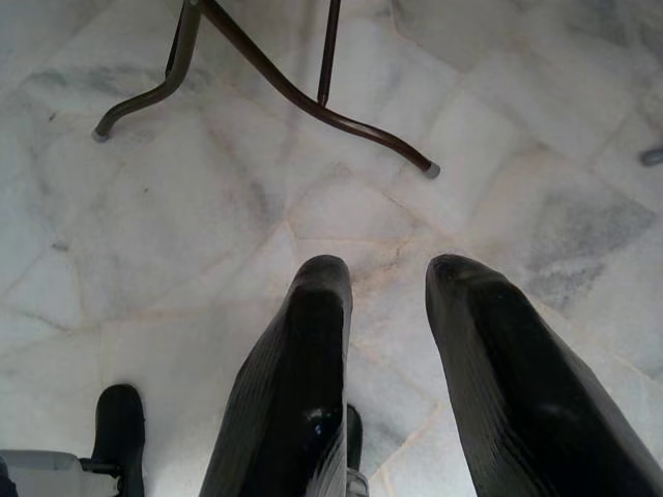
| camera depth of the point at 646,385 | 65cm |
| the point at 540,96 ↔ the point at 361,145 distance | 38cm |
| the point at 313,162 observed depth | 78cm |
